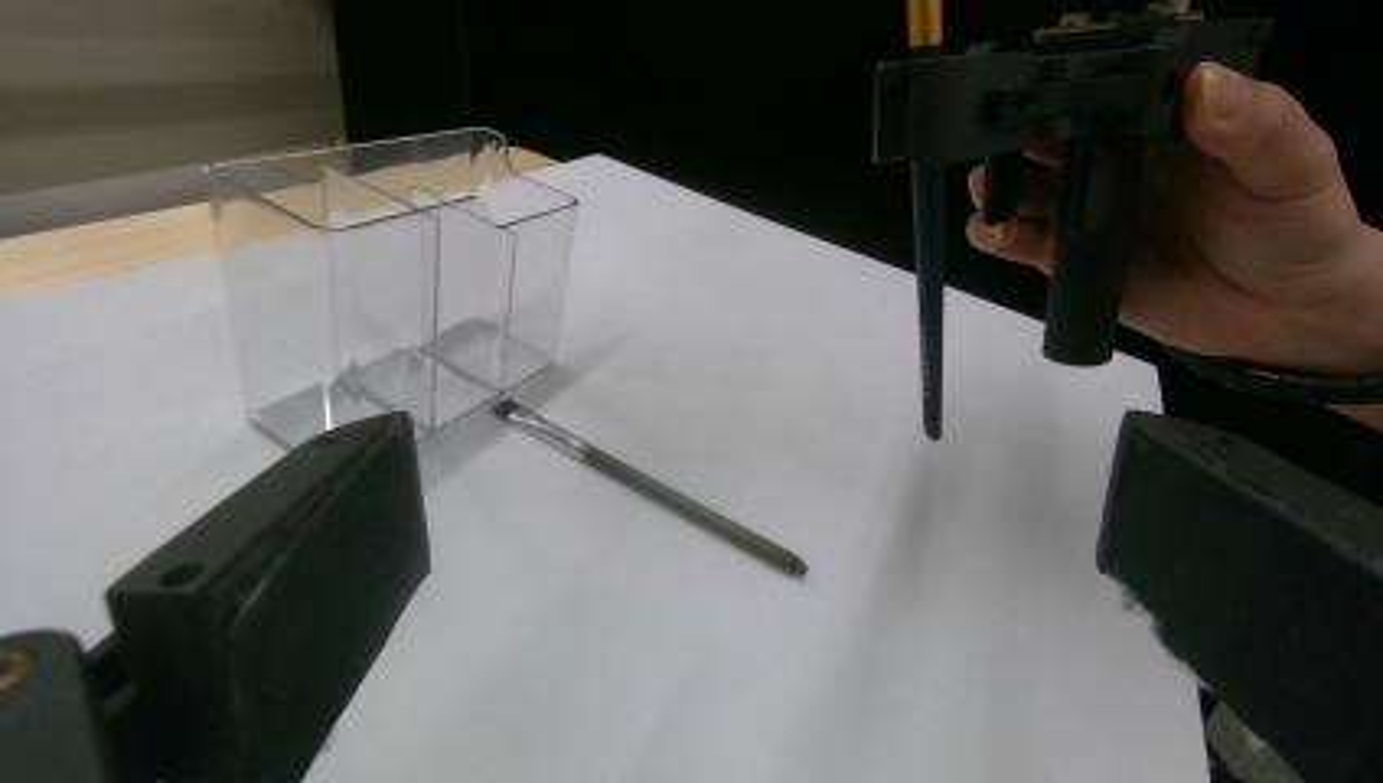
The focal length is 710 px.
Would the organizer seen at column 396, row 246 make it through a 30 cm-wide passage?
yes

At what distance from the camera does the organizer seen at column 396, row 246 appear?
The camera is 23 cm from the organizer seen at column 396, row 246.

